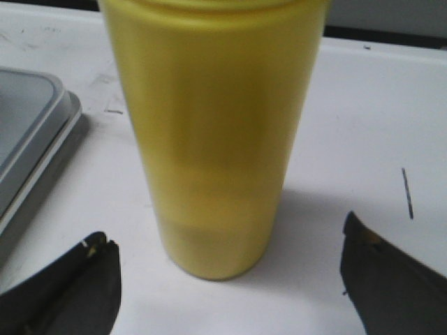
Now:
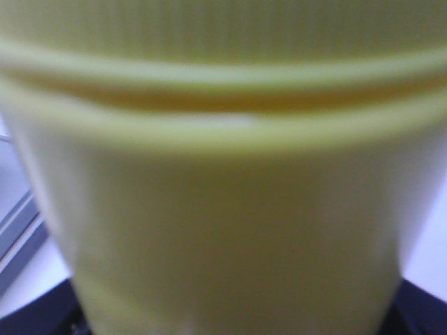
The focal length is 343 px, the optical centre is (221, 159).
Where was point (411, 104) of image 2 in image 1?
out of view
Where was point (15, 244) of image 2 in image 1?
[35, 166]
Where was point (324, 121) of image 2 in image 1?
out of view
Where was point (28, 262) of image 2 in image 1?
[51, 189]
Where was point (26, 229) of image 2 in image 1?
[44, 151]
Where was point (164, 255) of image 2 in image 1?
on the gripper
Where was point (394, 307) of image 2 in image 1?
on the gripper
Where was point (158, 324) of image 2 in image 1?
on the gripper
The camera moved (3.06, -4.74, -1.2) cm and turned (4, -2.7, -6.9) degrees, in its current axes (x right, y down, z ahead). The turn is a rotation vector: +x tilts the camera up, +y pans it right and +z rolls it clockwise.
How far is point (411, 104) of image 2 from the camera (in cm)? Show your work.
Match in image 1: out of view, so can't triangulate
Depth by eye ≈ 25.7 cm
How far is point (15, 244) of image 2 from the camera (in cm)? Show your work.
Match in image 1: (35, 166)
Lens distortion: small
Without the rotation = (35, 166) rotated by (-4, 2.7, 6.9) degrees = (54, 169)
Parallax in y = 169 − 244 = -75 px
Pixels from centre = 169 − 159 = 10 px
Depth = (focal length × move down − pixels from centre × move ahead) / parallax = (343 × (-4.74) − 10 × (-1.2)) / (-75) = (-1625.82 − (-12)) / (-75) = -1613.82 / (-75) = 21.5 cm
